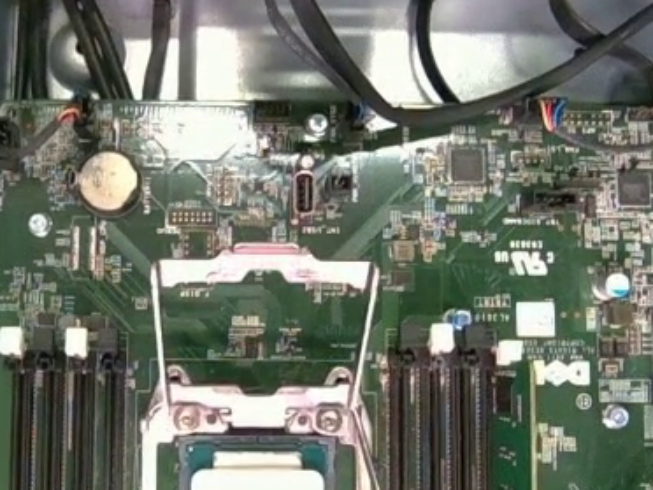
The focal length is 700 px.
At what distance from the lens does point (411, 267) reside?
0.797 feet

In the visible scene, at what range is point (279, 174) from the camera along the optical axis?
0.793 ft

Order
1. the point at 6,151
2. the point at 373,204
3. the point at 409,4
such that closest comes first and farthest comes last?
the point at 6,151
the point at 373,204
the point at 409,4

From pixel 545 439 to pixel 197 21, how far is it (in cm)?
19.3

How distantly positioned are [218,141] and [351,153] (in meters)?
0.046

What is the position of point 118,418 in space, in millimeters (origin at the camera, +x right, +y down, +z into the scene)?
(-68, 57, 219)

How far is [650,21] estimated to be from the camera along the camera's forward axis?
9.72 inches

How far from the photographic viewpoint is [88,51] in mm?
248

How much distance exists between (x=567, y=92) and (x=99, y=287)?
0.605ft

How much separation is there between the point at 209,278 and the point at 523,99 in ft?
0.401

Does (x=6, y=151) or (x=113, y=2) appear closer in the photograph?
(x=6, y=151)

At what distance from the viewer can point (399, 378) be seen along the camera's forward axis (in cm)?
23.3

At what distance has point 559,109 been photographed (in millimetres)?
239

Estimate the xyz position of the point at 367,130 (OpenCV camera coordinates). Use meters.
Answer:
(0.014, -0.039, 0.248)

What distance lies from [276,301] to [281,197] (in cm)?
3.6

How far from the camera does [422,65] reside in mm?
262

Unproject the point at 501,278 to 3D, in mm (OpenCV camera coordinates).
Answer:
(59, 12, 247)

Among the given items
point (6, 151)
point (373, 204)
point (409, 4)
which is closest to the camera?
point (6, 151)

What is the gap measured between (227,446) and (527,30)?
0.188m

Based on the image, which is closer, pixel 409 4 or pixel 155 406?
pixel 155 406

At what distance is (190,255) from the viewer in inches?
9.18

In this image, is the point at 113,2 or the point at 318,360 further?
the point at 113,2

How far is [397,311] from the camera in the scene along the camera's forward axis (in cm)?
24.0
